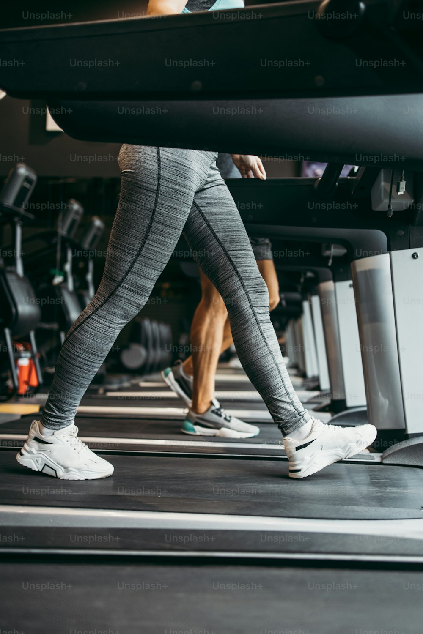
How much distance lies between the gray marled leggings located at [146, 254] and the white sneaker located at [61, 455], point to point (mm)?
Approximately 606mm
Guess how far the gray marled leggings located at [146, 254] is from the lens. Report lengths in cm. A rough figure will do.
Approximately 210cm
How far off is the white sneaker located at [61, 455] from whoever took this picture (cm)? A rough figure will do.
Approximately 216cm
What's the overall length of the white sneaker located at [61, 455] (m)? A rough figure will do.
Approximately 0.26m
